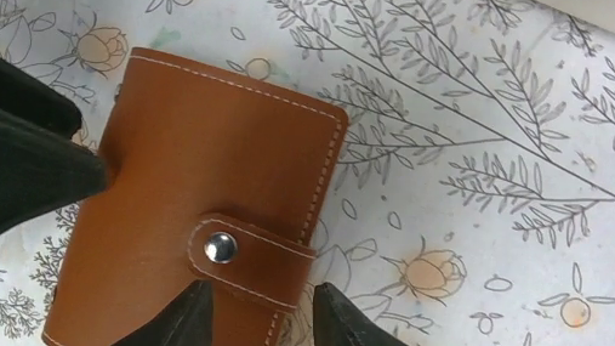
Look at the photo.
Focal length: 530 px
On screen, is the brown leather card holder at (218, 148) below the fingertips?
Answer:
no
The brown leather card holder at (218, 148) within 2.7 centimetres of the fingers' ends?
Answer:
no
